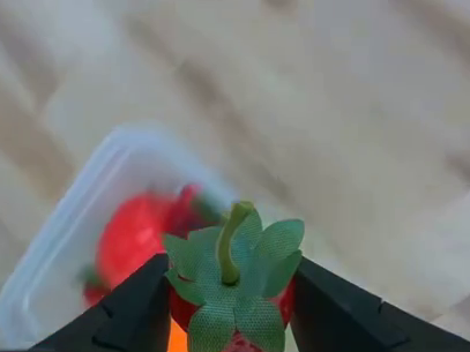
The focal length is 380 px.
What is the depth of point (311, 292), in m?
0.086
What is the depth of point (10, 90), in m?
0.286
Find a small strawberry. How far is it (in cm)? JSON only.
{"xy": [235, 260], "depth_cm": 9.0}
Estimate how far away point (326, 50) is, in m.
0.214
